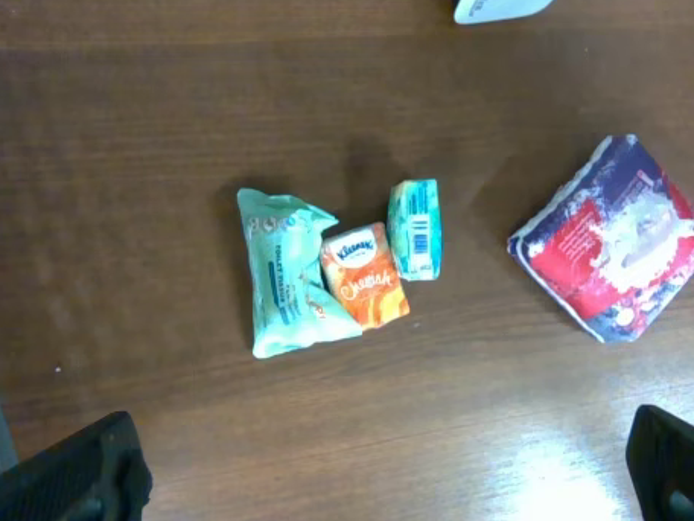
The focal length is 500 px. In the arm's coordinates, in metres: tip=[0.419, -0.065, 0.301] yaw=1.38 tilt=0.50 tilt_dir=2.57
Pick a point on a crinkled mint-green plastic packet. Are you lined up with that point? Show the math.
Crinkled mint-green plastic packet: pixel (300, 316)
Spot straight below the gripper: (312, 309)
Offset right in the image ≈ -0.008 m
Offset up in the image ≈ -0.005 m
Image right, in the arm's axes = (cos(yaw), sin(yaw)) = (cos(1.38), sin(1.38)) = (0.190, 0.982)
Image up, in the arm's axes = (-sin(yaw), cos(yaw)) = (-0.982, 0.190)
Move = offset right * image right + offset up * image up = -0.008 * (0.190, 0.982) + (-0.005) * (-0.982, 0.190) = (0.003, -0.009) m
New position = tip + move = (0.419, -0.065) + (0.003, -0.009) = (0.422, -0.074) m
Distance to move = sqrt(0.003^2 + (-0.009)^2) = 0.009 m
Lined up (within 0.02 m)? 0.009 < 0.02, so yes
